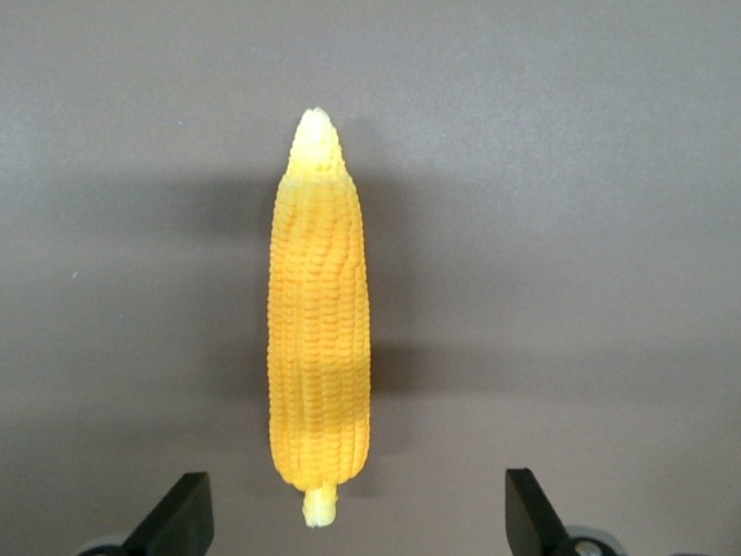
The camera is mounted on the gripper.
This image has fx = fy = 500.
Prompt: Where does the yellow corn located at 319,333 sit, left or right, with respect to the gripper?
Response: left

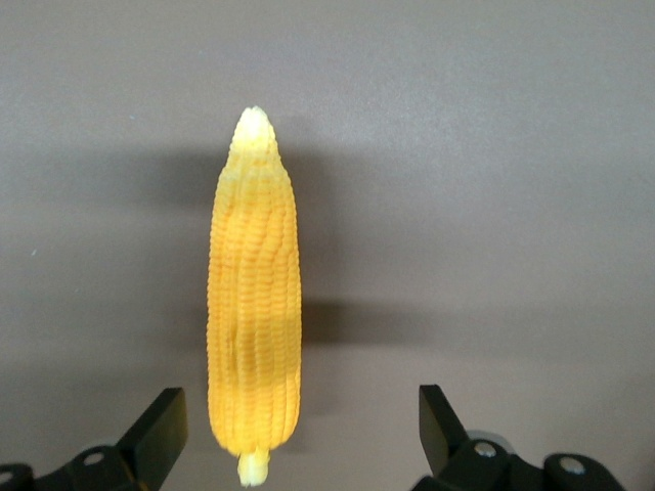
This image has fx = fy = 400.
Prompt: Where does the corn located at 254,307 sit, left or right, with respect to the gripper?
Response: left

